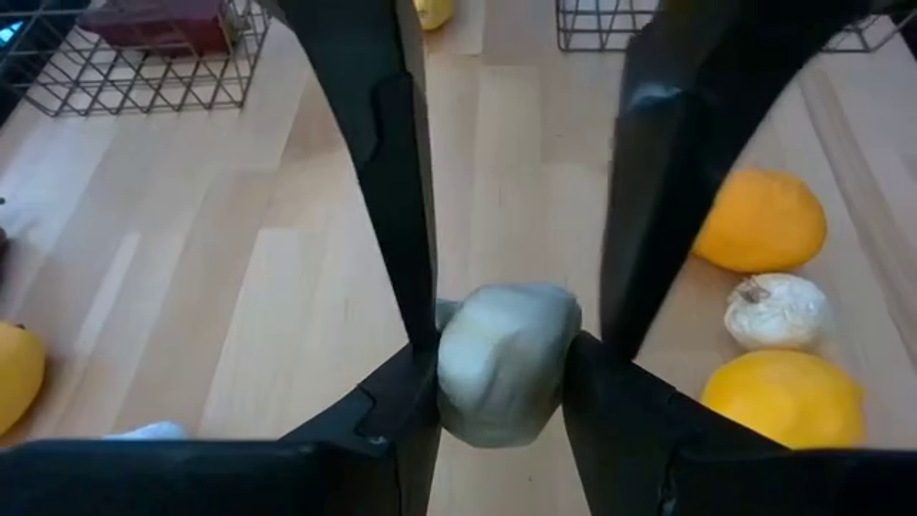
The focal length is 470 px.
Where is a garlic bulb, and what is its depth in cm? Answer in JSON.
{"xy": [775, 317], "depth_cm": 22.0}
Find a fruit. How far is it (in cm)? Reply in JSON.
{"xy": [765, 227], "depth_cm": 23.4}
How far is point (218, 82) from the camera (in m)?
0.373
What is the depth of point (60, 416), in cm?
25.3
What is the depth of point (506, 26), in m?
0.384
